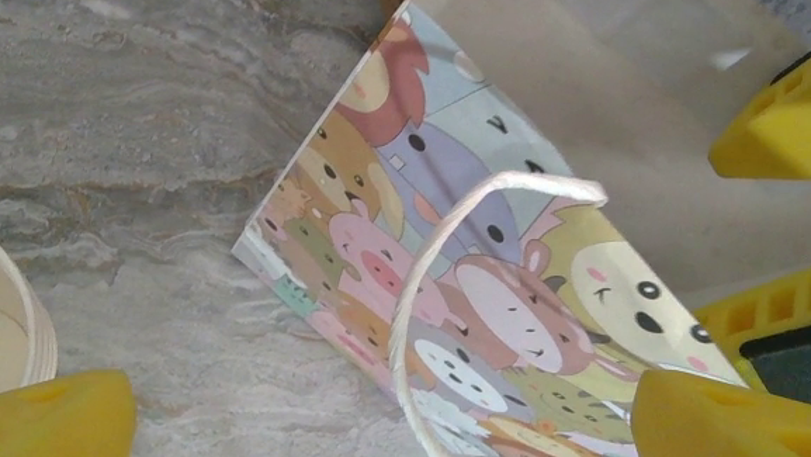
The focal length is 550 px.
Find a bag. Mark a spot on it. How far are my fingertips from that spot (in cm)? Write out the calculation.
Where the fingertips would meet: at (382, 401), depth ≈ 9.3 cm
Bag: at (357, 249), depth ≈ 24.6 cm
Forward = object depth - fingertip depth = 24.6 - 9.3 = 15.3 cm
Right of the fingertips ≈ -0.9 cm
Down from the fingertips ≈ -1.0 cm
Distance = √(forward² + right² + down²) = √(15.3² + (-0.9)² + (-1.0)²) = 15.4 cm
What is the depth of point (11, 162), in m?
0.341
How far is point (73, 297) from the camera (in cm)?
32.9
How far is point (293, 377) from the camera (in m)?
0.361
